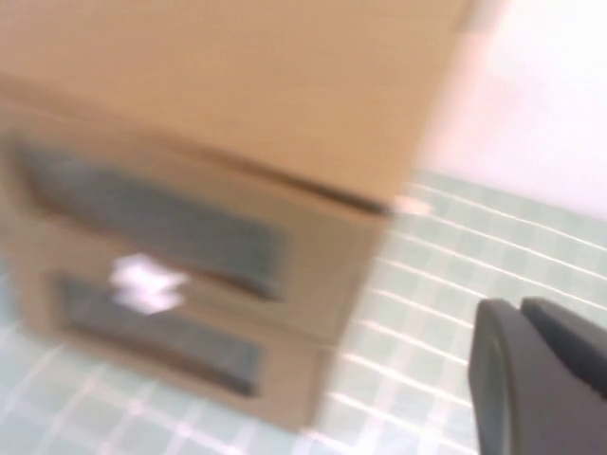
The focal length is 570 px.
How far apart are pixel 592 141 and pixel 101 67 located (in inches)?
19.87

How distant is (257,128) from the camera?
12.24 inches

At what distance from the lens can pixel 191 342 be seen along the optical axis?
1.579 feet

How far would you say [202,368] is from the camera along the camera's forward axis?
1.566 ft

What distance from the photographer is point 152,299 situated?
41.5cm

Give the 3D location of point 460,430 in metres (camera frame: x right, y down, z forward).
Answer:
(0.142, 0.171, 0.499)

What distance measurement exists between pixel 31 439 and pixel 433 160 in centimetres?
51.6

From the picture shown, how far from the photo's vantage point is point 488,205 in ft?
2.241

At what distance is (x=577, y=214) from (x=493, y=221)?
0.103 metres

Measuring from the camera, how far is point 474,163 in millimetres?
681

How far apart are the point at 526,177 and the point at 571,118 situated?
0.090 meters

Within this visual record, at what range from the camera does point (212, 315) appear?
1.328ft

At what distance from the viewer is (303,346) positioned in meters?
0.388

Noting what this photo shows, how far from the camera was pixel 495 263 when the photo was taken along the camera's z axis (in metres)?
0.624

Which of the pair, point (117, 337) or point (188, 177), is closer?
point (188, 177)

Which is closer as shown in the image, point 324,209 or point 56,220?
point 324,209

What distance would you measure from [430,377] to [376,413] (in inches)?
2.54

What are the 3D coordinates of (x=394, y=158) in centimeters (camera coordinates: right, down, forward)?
(5.1, -4.0, 30.0)

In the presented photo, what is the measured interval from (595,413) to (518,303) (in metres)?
0.552

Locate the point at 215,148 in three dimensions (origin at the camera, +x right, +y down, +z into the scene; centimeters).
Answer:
(-4.2, -4.5, 30.0)

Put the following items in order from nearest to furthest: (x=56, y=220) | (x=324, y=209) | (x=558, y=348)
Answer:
(x=558, y=348) → (x=324, y=209) → (x=56, y=220)

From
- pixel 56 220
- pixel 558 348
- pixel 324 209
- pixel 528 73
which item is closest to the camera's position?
pixel 558 348

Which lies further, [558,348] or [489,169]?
[489,169]
